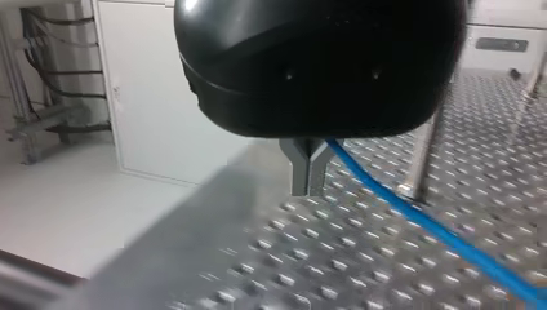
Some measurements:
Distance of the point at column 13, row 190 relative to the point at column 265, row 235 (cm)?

166 centimetres

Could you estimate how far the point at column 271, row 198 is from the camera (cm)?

24 centimetres

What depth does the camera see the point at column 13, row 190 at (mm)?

1522 millimetres

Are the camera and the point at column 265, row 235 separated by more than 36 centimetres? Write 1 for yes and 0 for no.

0

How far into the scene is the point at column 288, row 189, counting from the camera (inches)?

10 inches

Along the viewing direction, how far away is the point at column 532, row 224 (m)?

0.23 metres

